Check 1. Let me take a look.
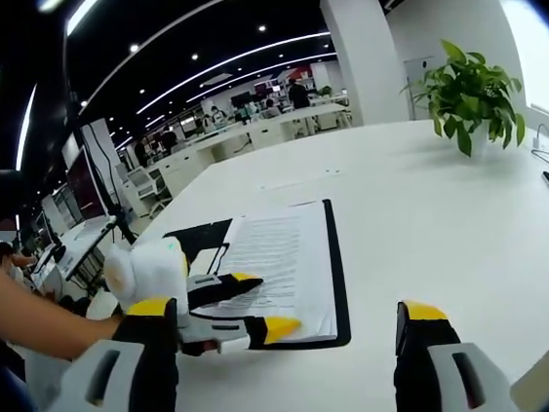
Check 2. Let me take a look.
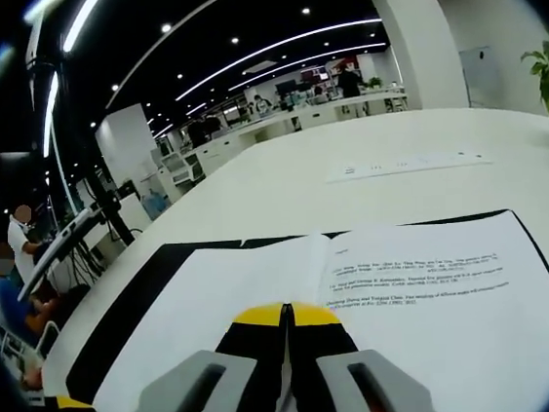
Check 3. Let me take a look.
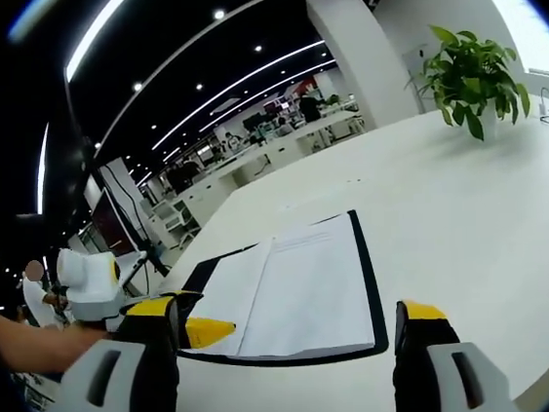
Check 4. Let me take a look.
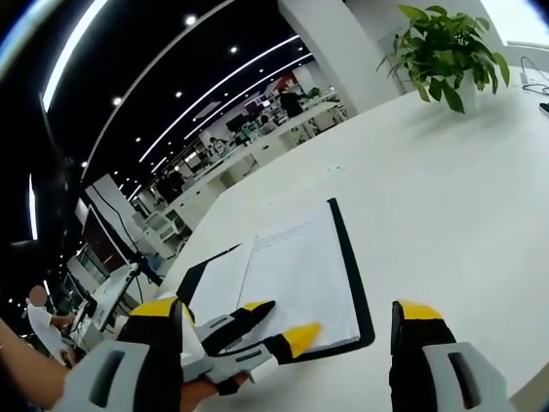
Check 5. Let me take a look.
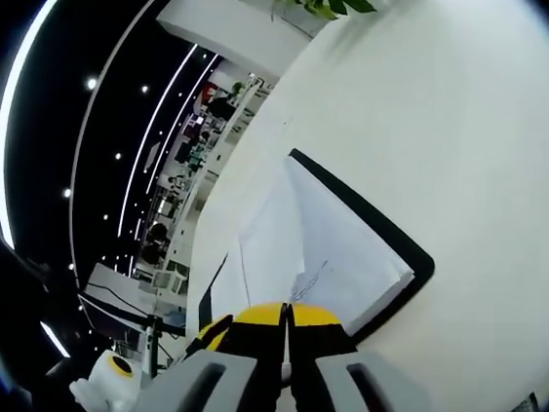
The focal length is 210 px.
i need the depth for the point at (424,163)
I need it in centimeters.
14

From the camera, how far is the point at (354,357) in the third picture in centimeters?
17

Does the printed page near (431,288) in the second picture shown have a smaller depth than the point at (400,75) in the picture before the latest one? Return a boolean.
true

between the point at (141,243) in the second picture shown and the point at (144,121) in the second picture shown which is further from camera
point at (144,121) in the second picture shown

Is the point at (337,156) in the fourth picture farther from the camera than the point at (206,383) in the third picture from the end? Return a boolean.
true

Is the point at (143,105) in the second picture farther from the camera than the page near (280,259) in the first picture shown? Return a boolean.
true

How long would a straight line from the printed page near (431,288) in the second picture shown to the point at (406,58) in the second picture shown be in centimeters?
274

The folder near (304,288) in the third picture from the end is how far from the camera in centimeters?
30

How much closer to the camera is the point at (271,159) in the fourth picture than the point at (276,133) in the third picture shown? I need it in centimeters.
155

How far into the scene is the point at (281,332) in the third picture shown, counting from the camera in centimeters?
24

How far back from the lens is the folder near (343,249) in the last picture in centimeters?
17

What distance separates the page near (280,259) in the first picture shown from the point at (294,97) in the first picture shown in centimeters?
449

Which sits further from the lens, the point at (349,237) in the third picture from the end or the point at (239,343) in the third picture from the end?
point at (349,237) in the third picture from the end

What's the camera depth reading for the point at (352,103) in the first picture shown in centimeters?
257

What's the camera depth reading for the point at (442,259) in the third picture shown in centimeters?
21

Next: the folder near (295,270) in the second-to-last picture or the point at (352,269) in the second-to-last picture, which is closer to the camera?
point at (352,269) in the second-to-last picture

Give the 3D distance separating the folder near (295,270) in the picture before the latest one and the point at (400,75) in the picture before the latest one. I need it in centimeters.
365

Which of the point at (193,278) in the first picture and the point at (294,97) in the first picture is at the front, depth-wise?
point at (193,278) in the first picture

